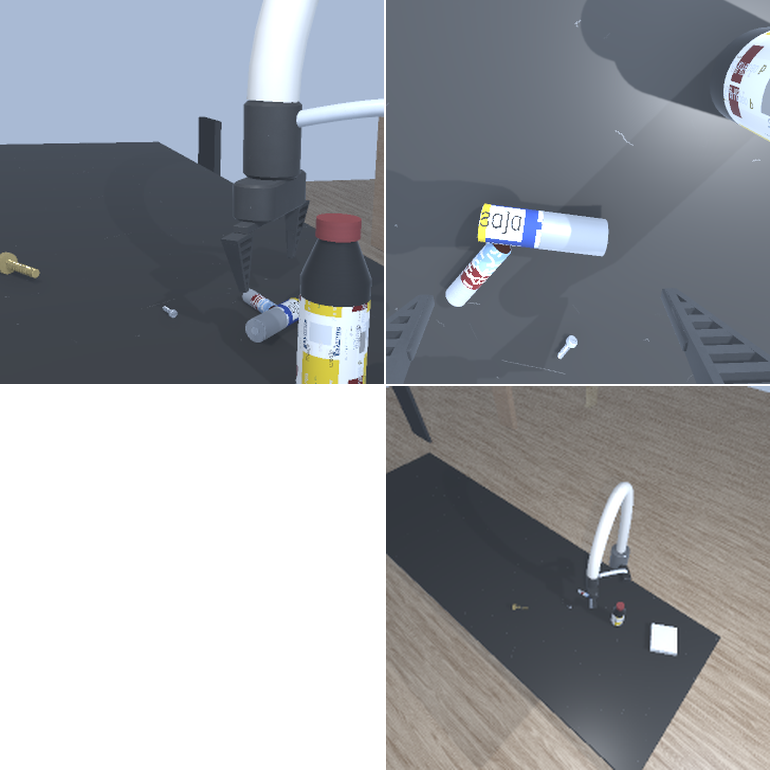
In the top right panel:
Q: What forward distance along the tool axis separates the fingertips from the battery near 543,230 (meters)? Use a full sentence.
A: The forward offset of the battery near 543,230 from the gripper's fingertips along the tool axis is 0.034 meters.
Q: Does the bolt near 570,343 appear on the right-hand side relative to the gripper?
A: yes
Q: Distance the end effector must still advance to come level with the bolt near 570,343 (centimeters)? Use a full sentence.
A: Moving straight along its axis, the tool tip reaches the level of the bolt near 570,343 after 4.6 centimeters.
